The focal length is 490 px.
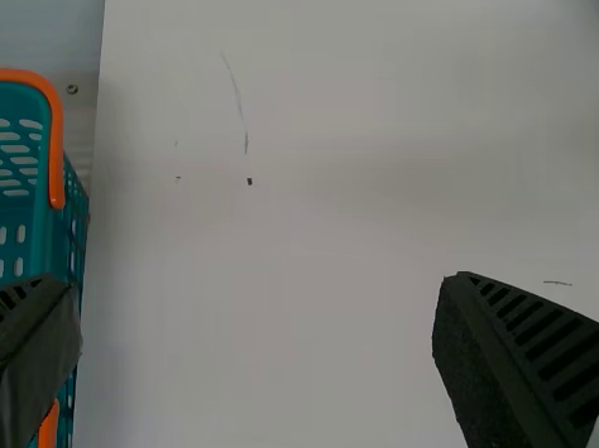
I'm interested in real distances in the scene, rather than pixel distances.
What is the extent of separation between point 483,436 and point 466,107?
1.315ft

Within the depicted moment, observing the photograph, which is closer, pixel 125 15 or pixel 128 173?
pixel 128 173

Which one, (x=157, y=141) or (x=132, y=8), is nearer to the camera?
(x=157, y=141)

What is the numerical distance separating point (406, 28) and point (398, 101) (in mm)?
83

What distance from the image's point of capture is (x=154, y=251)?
0.380 metres

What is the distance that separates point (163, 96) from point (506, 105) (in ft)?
0.996

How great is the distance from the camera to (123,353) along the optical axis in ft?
1.149

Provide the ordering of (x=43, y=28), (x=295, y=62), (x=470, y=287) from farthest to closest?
(x=43, y=28), (x=295, y=62), (x=470, y=287)

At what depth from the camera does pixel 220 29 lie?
46.0 cm

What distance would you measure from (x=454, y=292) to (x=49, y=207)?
0.284 metres

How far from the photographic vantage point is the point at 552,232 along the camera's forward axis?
1.323ft

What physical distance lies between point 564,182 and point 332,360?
0.250 metres

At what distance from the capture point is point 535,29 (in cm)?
48.0

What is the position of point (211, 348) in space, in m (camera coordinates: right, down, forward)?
(-0.064, 0.091, 0.355)

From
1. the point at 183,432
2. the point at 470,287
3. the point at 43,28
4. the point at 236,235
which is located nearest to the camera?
the point at 470,287

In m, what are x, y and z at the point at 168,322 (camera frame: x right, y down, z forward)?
(-0.097, 0.073, 0.360)

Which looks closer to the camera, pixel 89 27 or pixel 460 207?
pixel 460 207

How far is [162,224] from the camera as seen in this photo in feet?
1.274

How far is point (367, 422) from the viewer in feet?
1.122

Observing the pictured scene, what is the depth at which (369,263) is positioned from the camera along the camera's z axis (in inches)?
15.17

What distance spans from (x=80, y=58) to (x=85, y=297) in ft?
1.084

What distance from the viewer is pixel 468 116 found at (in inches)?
17.32

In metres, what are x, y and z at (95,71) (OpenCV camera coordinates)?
(-0.240, -0.179, 0.578)
